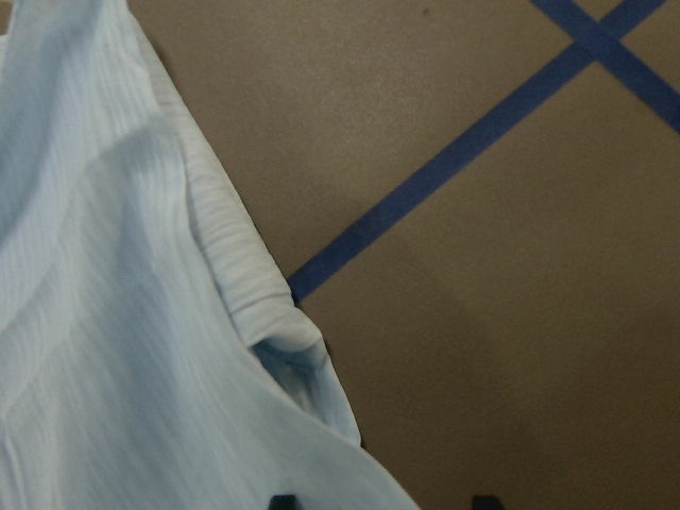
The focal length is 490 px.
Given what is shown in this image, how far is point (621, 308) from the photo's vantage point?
0.505ft

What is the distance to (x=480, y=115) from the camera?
17.5cm

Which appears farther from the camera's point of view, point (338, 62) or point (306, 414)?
point (338, 62)

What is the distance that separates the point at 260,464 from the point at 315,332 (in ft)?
0.150

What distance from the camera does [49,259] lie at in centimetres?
18.9

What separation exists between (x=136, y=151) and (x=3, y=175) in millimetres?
78

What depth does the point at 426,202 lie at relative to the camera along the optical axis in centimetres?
17.4

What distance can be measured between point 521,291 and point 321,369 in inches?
2.83

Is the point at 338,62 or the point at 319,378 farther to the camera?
the point at 338,62

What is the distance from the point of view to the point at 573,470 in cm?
14.9

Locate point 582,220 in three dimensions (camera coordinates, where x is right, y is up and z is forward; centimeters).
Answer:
(7.9, 1.1, 16.1)

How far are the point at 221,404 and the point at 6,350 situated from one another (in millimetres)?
95

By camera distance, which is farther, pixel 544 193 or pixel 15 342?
pixel 15 342

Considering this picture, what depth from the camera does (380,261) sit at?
6.84 inches

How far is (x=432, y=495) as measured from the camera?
0.156 meters

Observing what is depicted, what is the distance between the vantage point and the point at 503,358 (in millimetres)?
159

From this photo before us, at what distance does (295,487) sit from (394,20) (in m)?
0.171

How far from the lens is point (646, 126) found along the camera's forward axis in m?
0.162

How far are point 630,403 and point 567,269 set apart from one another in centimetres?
4.4

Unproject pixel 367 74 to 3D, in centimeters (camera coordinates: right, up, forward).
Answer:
(1.0, 6.8, 18.8)

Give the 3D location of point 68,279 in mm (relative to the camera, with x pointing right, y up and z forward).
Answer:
(-100, -10, 179)
